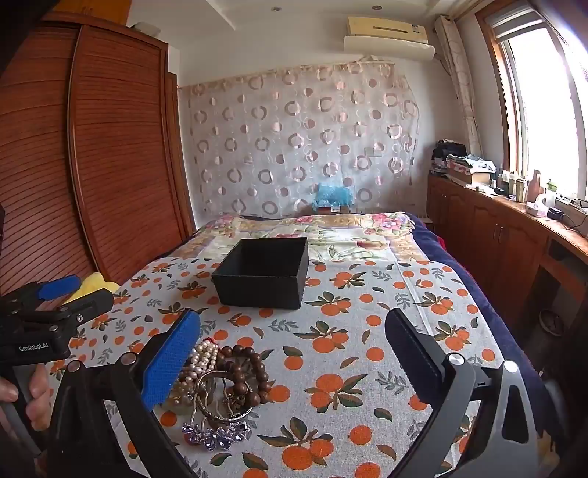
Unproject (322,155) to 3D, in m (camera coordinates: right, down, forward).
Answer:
(0.276, -0.871, 2.005)

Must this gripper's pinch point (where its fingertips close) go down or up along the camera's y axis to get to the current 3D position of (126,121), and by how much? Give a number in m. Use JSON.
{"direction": "up", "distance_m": 0.682}

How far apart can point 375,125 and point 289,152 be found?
0.868 m

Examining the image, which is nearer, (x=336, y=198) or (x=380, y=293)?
(x=380, y=293)

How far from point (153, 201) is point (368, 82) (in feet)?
6.650

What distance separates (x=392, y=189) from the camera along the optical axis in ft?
6.539

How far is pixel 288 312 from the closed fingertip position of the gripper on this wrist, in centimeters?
19.4

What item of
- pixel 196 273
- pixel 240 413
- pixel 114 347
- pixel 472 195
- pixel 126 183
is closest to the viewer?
pixel 240 413

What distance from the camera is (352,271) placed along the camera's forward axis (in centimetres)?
39.1

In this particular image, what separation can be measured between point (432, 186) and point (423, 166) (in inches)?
8.78

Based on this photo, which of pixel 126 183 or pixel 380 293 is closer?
pixel 380 293

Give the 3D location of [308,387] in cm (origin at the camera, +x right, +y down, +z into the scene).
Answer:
(1.6, 14.4, 20.2)

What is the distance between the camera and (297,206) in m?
2.233

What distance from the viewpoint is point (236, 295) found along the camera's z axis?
12.72 inches

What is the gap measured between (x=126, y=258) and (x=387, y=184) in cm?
214.5

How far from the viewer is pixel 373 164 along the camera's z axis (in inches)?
76.56

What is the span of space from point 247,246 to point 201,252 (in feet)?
2.664

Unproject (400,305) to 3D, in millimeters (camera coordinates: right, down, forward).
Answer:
(157, 83, 297)

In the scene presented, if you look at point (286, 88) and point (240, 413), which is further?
point (286, 88)

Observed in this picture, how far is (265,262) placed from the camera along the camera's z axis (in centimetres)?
42.1

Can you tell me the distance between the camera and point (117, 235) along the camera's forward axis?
0.836 metres

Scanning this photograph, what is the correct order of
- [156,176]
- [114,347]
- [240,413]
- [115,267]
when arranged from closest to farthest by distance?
[240,413] < [114,347] < [115,267] < [156,176]

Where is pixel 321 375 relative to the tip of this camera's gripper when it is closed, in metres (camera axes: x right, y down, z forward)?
(0.030, 0.100, 0.086)

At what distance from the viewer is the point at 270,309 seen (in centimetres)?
32.5

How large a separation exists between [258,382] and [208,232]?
1.309 meters

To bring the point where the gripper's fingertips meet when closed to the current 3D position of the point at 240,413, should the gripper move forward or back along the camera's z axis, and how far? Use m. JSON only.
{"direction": "forward", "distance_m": 0.041}

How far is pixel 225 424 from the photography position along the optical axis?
16.1 centimetres
